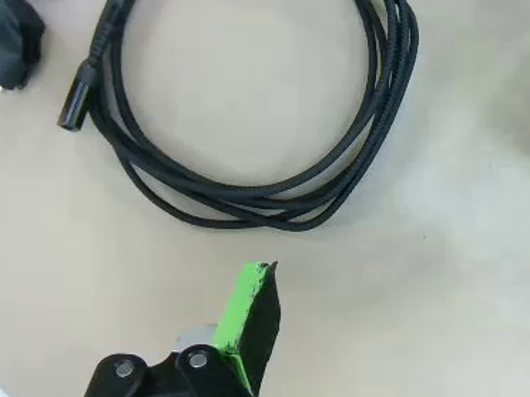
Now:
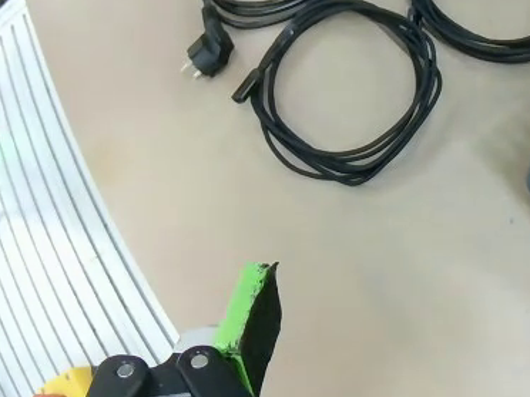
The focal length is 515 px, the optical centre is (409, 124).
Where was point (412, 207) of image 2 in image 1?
[406, 239]
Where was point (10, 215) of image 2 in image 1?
out of view
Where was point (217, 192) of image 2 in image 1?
[85, 285]
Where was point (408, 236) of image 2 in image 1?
[411, 288]
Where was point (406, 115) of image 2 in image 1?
[368, 90]
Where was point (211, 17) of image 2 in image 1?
out of view
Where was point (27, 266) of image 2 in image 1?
out of view
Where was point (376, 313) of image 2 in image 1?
out of view
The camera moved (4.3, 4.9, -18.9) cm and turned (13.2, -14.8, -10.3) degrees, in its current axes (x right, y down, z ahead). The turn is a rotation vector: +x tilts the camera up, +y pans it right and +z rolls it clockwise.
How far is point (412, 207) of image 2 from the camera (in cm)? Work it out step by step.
Same point in image 1: (406, 239)
Lens distortion: small
With the camera's turn undone = (406, 239) rotated by (-13.2, 14.8, 10.3) degrees = (512, 388)
Shift in y = 388 - 207 = 181 px
Pixels from centre = 388 - 124 = 264 px
Depth = (focal length × move down - pixels from centre × move ahead) / shift = (515 × 4.9 - 264 × (-18.9)) / 181 = (2523.5 - (-4989.6)) / 181 = 7513.1 / 181 = 41.5 cm
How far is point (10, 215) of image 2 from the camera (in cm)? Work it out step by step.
Same point in image 1: out of view, so can't triangulate
Estimated depth ≈ 56.4 cm
